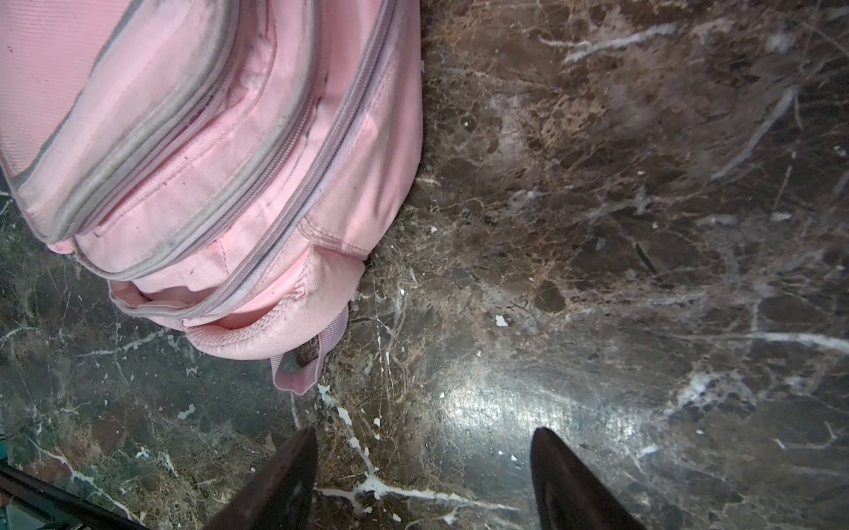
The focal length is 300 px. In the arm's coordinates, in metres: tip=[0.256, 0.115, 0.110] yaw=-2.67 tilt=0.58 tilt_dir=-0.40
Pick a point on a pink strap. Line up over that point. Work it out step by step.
Pink strap: at (296, 381)
Spot straight below the gripper: (480, 356)
Error right in the image ≈ -0.135 m
Error up in the image ≈ -0.030 m
Image right, in the arm's axes = (cos(yaw), sin(yaw)) = (cos(-2.67), sin(-2.67)) = (-0.891, -0.454)
Image up, in the arm's axes = (-sin(yaw), cos(yaw)) = (0.454, -0.891)
Move = error right · image right + error up · image up = -0.135 · (-0.891, -0.454) + (-0.030) · (0.454, -0.891) = (0.107, 0.088) m
Goal = tip + move = (0.256, 0.115) + (0.107, 0.088) = (0.363, 0.203) m
Length of the move = √(0.107² + 0.088²) = 0.139 m
Lined up to begin with (within 0.02 m)? 0.139 ≥ 0.02, so no
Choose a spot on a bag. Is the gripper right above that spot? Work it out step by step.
Bag: at (210, 131)
Spot straight below the gripper: (480, 356)
Error right in the image ≈ -0.122 m
Error up in the image ≈ 0.117 m
Image right, in the arm's axes = (cos(yaw), sin(yaw)) = (cos(-2.67), sin(-2.67)) = (-0.891, -0.454)
Image up, in the arm's axes = (-sin(yaw), cos(yaw)) = (0.454, -0.891)
Move = error right · image right + error up · image up = -0.122 · (-0.891, -0.454) + 0.117 · (0.454, -0.891) = (0.162, -0.049) m
Goal = tip + move = (0.256, 0.115) + (0.162, -0.049) = (0.418, 0.066) m
Length of the move = √(0.162² + (-0.049)²) = 0.169 m
Lined up (within 0.02 m)? 0.169 ≥ 0.02, so no
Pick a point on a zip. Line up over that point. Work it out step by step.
Zip: at (249, 273)
Spot straight below the gripper: (480, 356)
Error right in the image ≈ -0.120 m
Error up in the image ≈ 0.049 m
Image right, in the arm's axes = (cos(yaw), sin(yaw)) = (cos(-2.67), sin(-2.67)) = (-0.891, -0.454)
Image up, in the arm's axes = (-sin(yaw), cos(yaw)) = (0.454, -0.891)
Move = error right · image right + error up · image up = -0.120 · (-0.891, -0.454) + 0.049 · (0.454, -0.891) = (0.129, 0.011) m
Goal = tip + move = (0.256, 0.115) + (0.129, 0.011) = (0.385, 0.126) m
Length of the move = √(0.129² + 0.011²) = 0.129 m
Lined up to begin with (within 0.02 m)? 0.129 ≥ 0.02, so no
